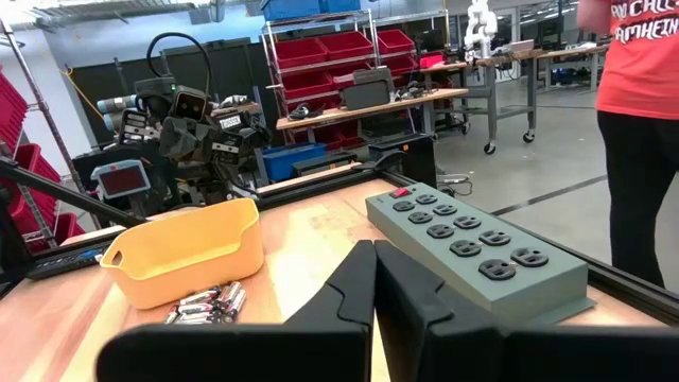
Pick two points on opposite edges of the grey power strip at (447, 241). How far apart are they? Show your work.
Real size ≈ 32.6 cm
Endpoints: (366, 202), (583, 309)
Apparent size = √((583 − 366)² + (309 − 202)²) = 242 px
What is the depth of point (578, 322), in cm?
31.0
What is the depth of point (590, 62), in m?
5.435
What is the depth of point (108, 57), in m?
4.348
